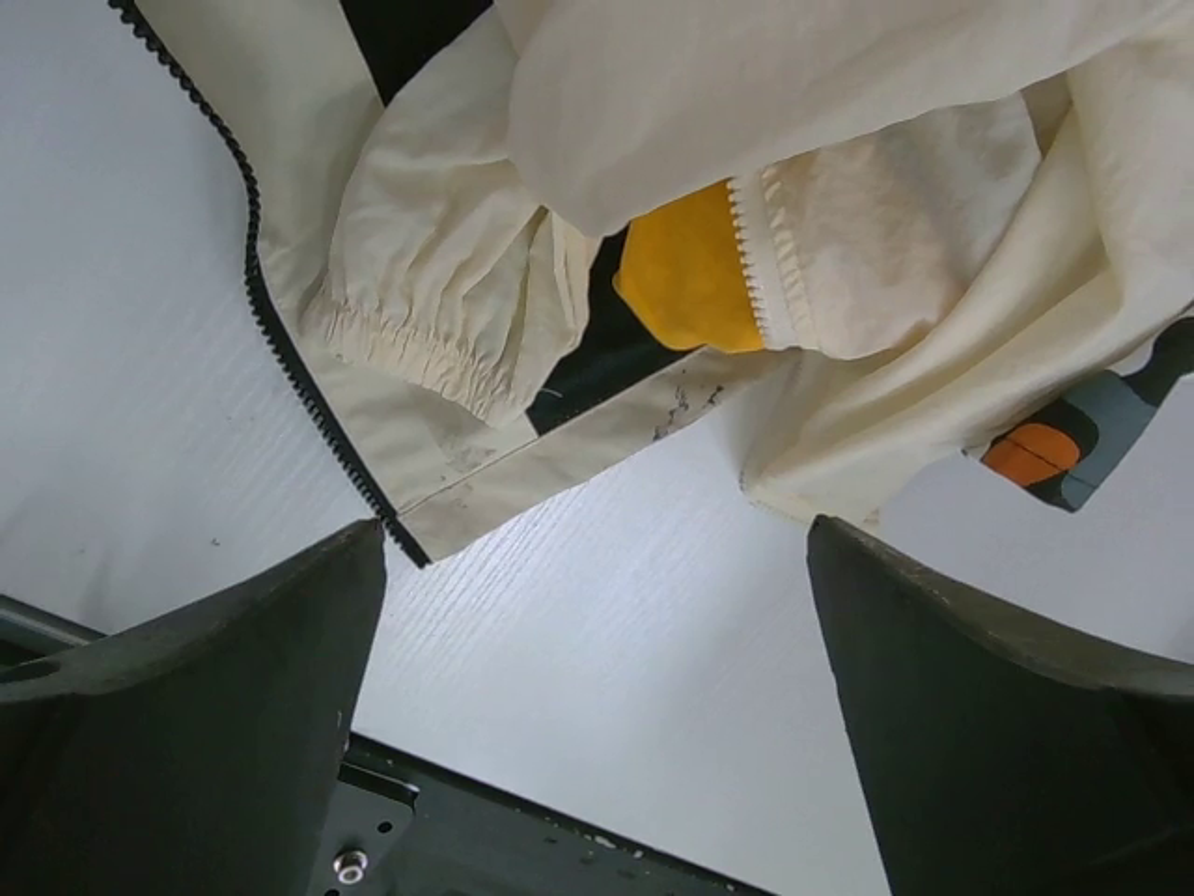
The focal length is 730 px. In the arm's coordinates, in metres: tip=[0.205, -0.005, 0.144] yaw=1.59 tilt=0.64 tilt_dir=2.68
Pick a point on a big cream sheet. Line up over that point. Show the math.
Big cream sheet: at (840, 112)
Going straight down, the gripper lands at: (489, 403)
Error right in the picture ≈ 0.056 m
Error up in the picture ≈ 0.083 m
Picture right, in the arm's axes = (cos(yaw), sin(yaw)) = (cos(1.59), sin(1.59)) = (-0.019, 1.000)
Picture up, in the arm's axes = (-sin(yaw), cos(yaw)) = (-1.000, -0.019)
Move = error right · picture right + error up · picture up = 0.056 · (-0.019, 1.000) + 0.083 · (-1.000, -0.019) = (-0.084, 0.054) m
New position = tip + move = (0.205, -0.005) + (-0.084, 0.054) = (0.121, 0.049) m
Distance to move = √((-0.084)² + 0.054²) = 0.100 m
Lined up already (within 0.02 m)? 0.100 ≥ 0.02, so no
